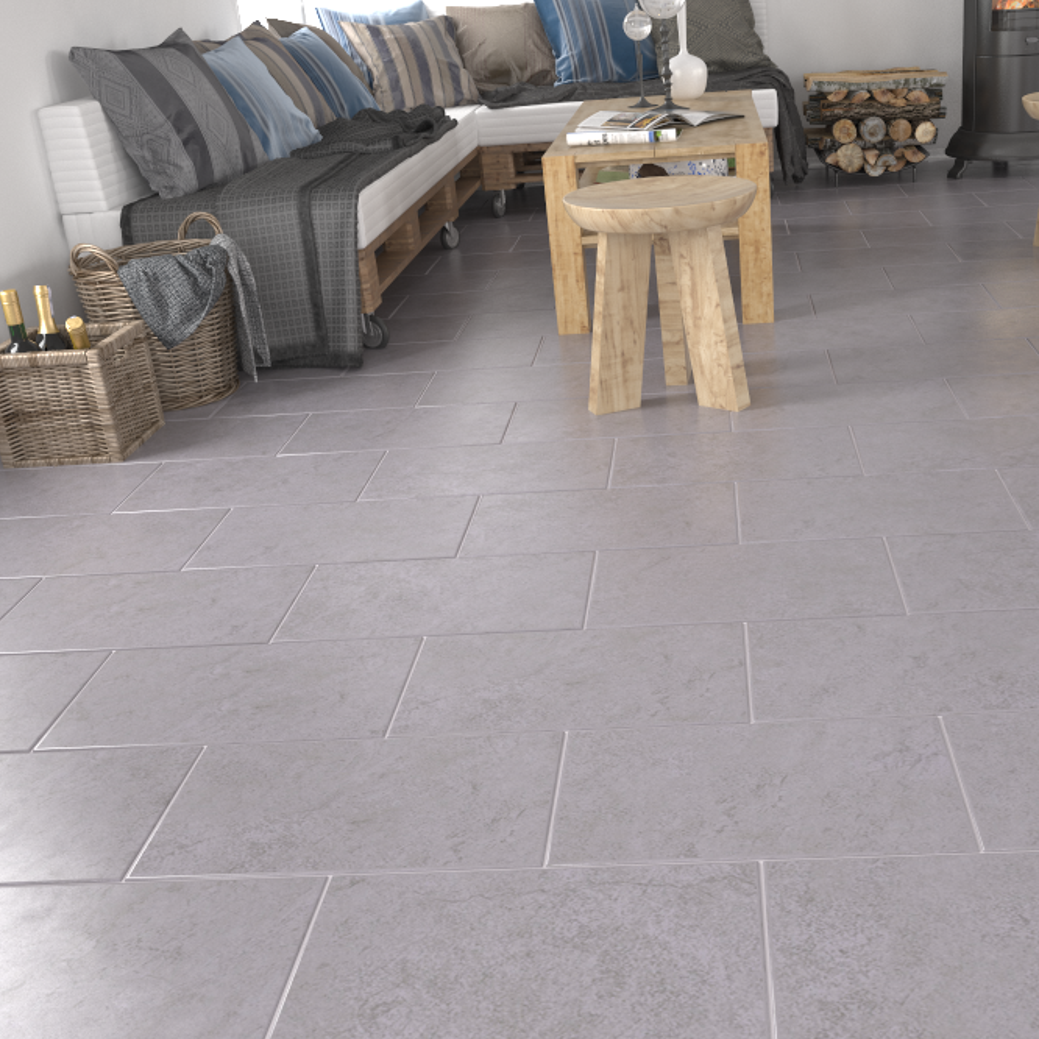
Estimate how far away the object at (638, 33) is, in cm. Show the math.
Opposite edges: (636, 7), (646, 109)
Actual span ≈ 34.5 cm
Span in pixels = sqrt((646 - 636)^2 + (109 - 7)^2) = 102 px
Focal length ≈ 1380 px
Depth = focal length * actual span / span in pixels = 1380 * 34.5 / 102 = 466.8 cm
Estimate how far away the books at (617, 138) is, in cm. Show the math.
Opposite edges: (566, 137), (678, 136)
Actual span ≈ 31.4 cm
Span in pixels = sqrt((678 - 566)^2 + (137 - 136)^2) = 112 px
Depth = focal length * actual span / span in pixels = 1380 * 31.4 / 112 = 386.9 cm
